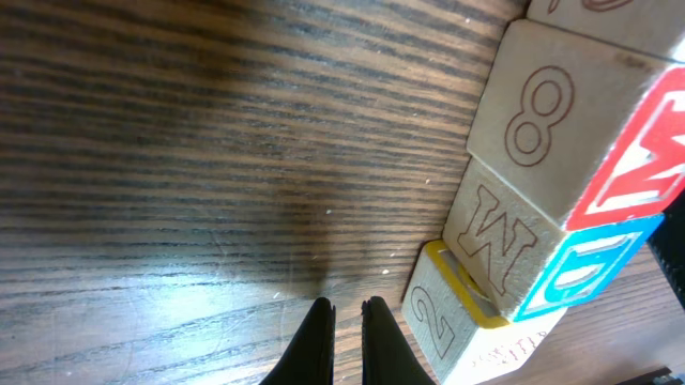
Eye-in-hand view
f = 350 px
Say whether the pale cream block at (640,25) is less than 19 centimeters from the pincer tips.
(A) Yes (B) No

A

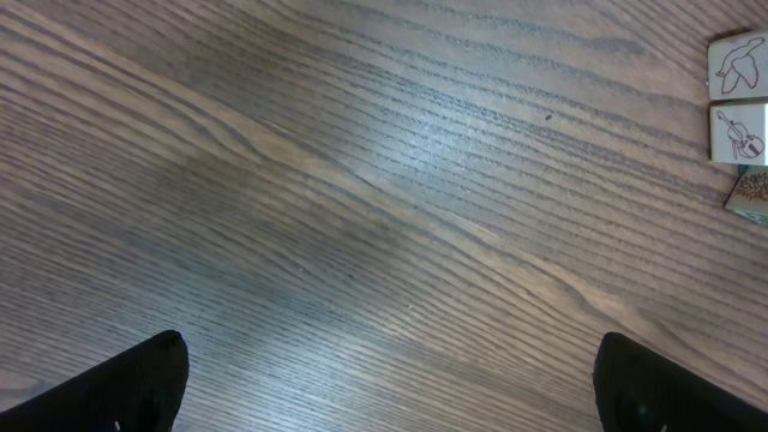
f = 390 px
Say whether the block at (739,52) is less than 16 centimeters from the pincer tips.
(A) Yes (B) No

B

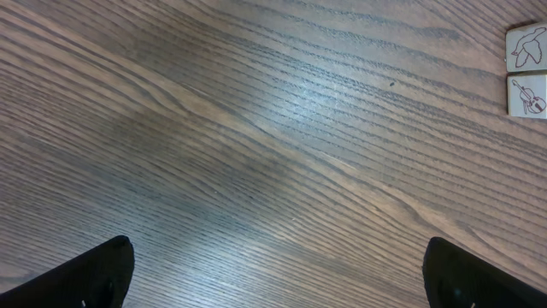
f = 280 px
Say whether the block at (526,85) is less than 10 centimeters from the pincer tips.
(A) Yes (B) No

B

